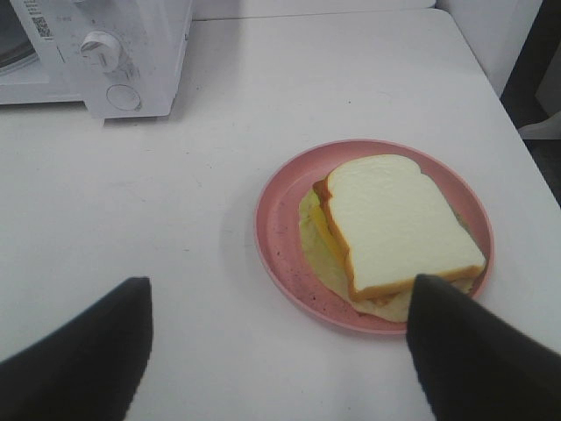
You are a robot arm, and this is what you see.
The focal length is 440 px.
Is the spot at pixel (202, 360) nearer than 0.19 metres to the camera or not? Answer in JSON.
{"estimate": false}
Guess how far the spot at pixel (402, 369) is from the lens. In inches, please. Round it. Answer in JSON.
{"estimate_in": 13}
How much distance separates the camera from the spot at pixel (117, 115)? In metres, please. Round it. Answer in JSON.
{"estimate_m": 0.52}
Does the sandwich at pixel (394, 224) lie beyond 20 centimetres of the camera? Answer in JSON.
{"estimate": true}
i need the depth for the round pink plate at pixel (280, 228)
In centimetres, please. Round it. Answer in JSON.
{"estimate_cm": 42}
